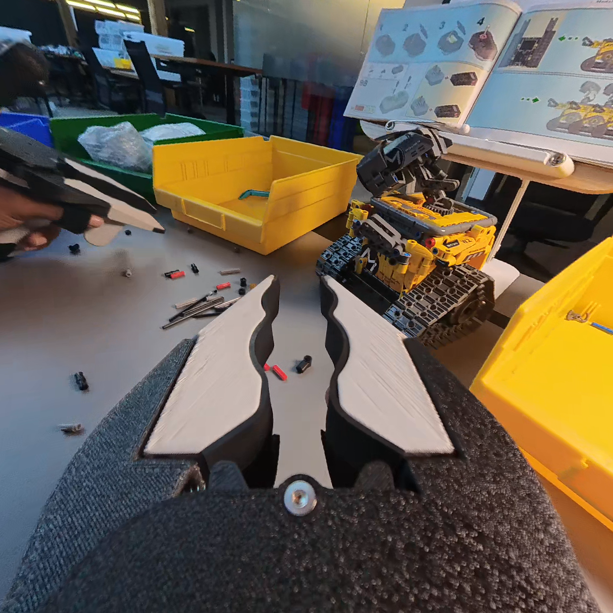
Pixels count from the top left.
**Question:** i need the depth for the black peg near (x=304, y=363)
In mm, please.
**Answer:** 249 millimeters

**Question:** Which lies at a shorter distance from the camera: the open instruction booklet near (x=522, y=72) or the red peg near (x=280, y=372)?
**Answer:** The red peg

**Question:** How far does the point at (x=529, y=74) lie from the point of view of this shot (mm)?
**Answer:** 305 millimeters

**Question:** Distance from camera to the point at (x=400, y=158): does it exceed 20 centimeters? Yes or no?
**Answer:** Yes

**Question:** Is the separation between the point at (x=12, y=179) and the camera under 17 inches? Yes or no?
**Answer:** Yes

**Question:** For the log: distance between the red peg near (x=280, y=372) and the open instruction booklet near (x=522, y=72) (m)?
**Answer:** 0.392 meters

